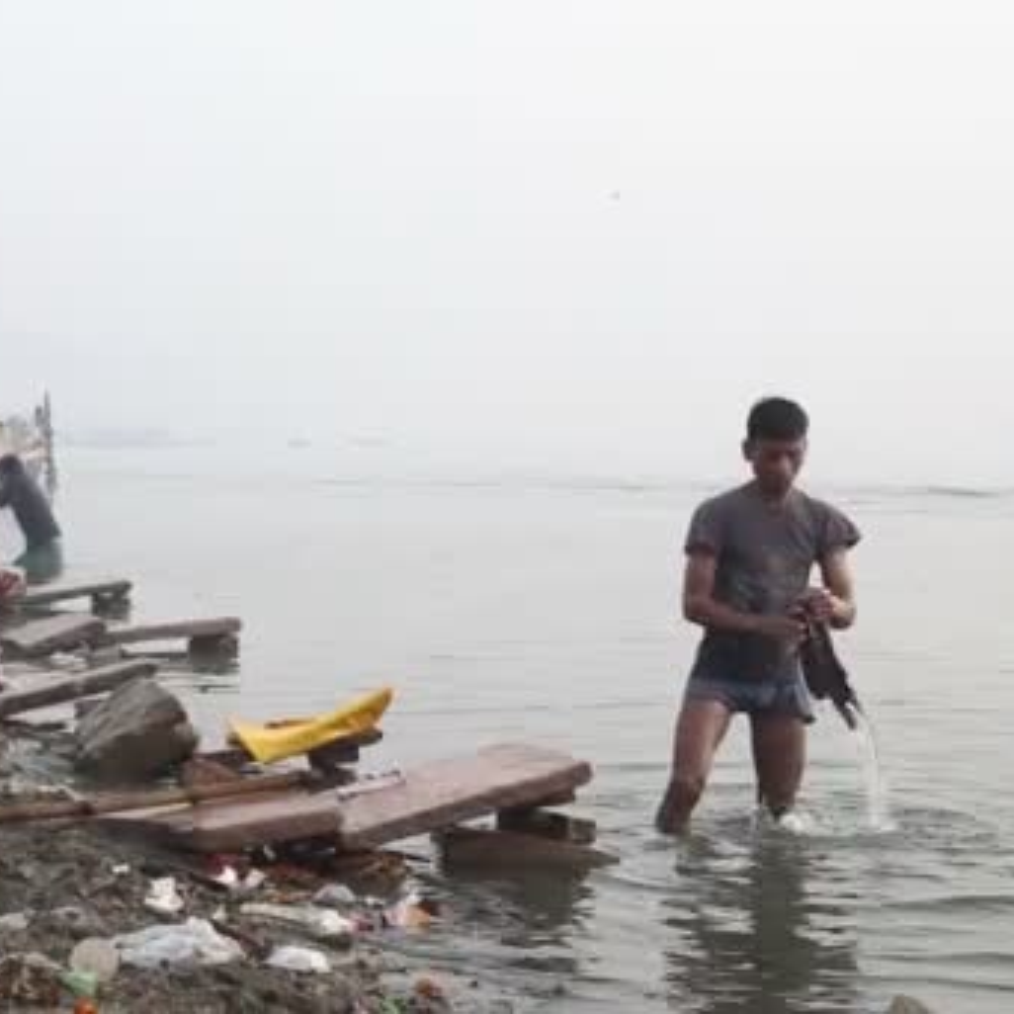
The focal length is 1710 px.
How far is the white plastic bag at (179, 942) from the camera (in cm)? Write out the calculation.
Edge pixels: (116, 946), (236, 940)
Physical span ≈ 34.4 cm
Span in pixels = √((236 − 116)² + (946 − 940)²) = 120 px
Depth = focal length × physical span / span in pixels = 1710 × 34.4 / 120 = 490.2 cm
